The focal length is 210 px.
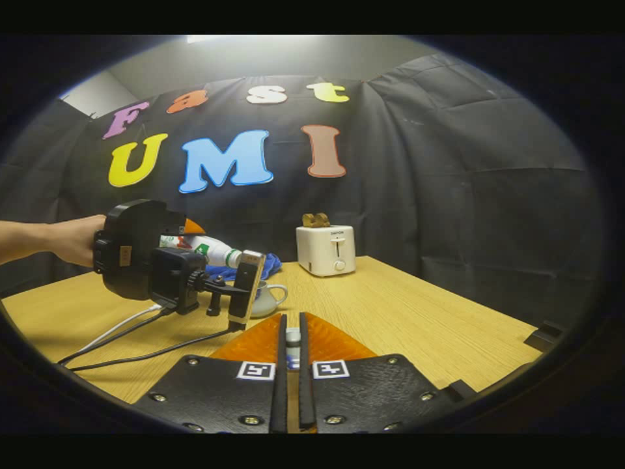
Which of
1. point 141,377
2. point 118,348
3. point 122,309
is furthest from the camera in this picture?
point 122,309

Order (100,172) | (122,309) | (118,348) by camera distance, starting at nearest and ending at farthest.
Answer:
1. (118,348)
2. (122,309)
3. (100,172)

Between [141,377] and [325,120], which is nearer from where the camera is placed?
[141,377]

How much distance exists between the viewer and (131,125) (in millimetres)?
623

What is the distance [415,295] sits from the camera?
373 mm

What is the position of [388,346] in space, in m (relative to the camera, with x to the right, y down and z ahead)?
(0.099, 0.145, 0.212)

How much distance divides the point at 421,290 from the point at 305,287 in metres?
0.262

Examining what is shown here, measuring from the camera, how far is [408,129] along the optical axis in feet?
2.280

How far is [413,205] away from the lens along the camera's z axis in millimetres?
731

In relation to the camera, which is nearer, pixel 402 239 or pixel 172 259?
pixel 172 259

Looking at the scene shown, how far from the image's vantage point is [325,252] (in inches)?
21.63

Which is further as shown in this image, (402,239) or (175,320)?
(402,239)

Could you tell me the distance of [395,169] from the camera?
0.753m

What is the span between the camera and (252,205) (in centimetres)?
72.6

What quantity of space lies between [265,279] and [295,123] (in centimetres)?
67.9

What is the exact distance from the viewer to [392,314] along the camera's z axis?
11.77 inches

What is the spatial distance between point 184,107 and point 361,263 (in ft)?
3.481

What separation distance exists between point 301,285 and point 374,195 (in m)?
0.520

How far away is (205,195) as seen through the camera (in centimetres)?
68.5

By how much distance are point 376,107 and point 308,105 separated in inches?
12.00

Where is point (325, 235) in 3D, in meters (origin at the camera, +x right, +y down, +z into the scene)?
(0.035, 0.001, 0.540)

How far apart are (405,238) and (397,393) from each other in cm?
78.5

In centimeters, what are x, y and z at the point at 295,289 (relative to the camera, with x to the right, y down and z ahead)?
(-3.6, 13.9, 46.6)
